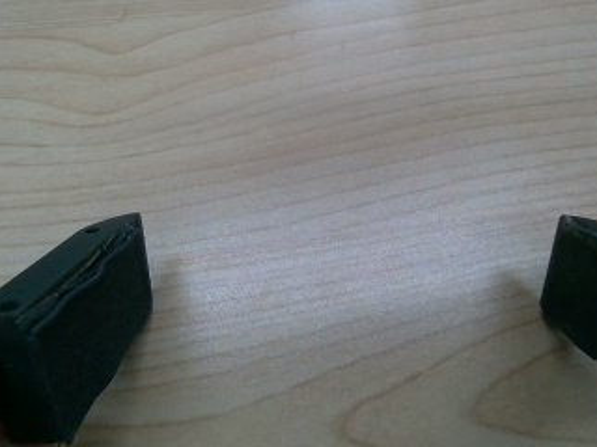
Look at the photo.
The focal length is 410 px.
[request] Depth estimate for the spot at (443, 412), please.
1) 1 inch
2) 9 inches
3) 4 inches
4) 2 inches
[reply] 3) 4 inches
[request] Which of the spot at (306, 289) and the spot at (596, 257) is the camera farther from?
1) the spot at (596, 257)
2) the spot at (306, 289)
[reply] 2) the spot at (306, 289)
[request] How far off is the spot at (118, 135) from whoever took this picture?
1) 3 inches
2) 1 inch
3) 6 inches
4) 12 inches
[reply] 3) 6 inches
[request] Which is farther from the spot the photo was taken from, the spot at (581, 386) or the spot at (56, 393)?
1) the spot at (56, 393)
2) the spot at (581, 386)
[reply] 2) the spot at (581, 386)
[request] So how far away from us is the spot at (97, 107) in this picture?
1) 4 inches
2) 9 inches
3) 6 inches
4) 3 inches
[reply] 3) 6 inches
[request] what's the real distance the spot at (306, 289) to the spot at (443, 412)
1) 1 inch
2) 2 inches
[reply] 2) 2 inches
